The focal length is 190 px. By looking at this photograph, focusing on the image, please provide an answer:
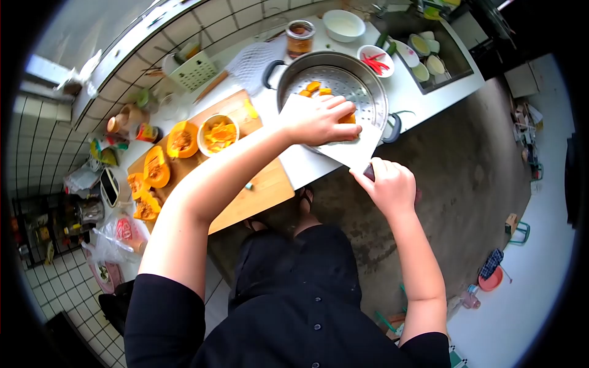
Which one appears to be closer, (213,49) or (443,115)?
(213,49)

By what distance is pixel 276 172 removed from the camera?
0.53 meters

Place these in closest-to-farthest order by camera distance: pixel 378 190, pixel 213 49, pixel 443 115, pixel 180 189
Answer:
pixel 180 189, pixel 378 190, pixel 213 49, pixel 443 115

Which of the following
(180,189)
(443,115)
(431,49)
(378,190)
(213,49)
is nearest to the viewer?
(180,189)

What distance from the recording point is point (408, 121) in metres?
0.54

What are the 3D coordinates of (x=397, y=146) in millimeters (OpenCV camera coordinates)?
(864, -294, 1357)

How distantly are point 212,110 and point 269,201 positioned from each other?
1.112ft

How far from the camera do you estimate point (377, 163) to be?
0.30 meters

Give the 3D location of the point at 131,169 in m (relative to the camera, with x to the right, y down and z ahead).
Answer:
(-0.599, -0.047, 0.516)

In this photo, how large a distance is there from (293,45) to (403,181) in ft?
1.52

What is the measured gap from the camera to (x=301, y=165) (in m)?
0.54

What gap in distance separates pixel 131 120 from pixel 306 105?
0.55 metres

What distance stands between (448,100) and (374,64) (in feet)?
1.24

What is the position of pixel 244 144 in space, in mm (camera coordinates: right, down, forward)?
(-76, -59, 290)

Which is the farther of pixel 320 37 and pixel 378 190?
pixel 320 37

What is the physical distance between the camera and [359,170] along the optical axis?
1.089 ft

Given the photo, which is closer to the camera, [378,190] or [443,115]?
[378,190]

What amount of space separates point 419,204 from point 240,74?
1.52 m

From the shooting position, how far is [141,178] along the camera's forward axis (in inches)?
18.90

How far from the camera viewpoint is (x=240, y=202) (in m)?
0.54

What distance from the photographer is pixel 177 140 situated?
18.14 inches

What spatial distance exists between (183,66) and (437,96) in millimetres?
888

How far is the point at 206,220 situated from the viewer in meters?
0.25
